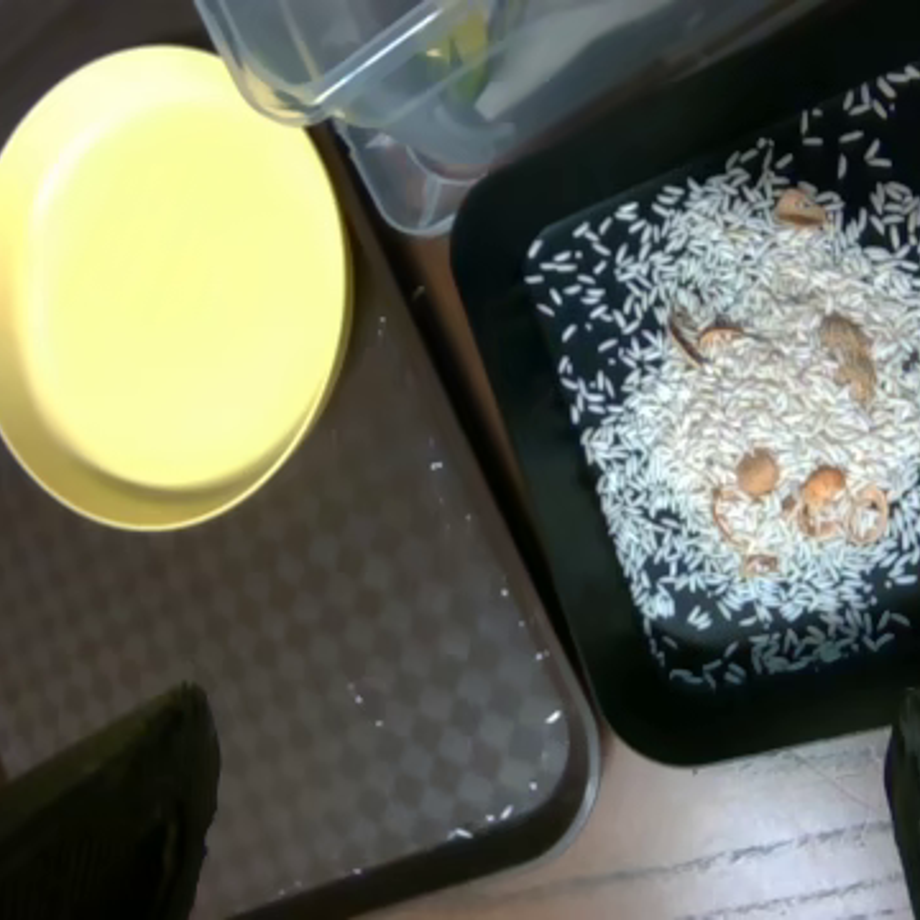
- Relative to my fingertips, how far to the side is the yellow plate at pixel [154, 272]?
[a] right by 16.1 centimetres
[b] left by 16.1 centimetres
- [b]
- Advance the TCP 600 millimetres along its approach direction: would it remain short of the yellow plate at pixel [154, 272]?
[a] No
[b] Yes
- [a]
